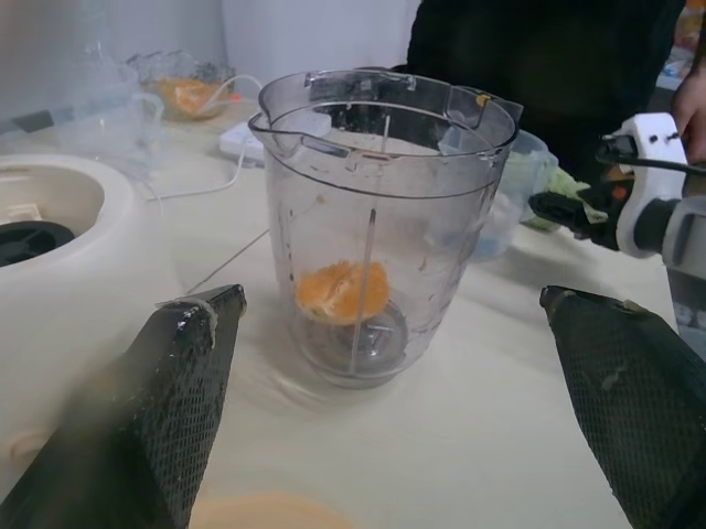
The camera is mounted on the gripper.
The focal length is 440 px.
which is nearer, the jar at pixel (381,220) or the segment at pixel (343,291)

The jar.

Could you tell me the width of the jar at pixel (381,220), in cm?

11.4 cm.

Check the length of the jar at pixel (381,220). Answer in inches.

7.2 in.

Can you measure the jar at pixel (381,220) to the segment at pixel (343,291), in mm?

50 mm.

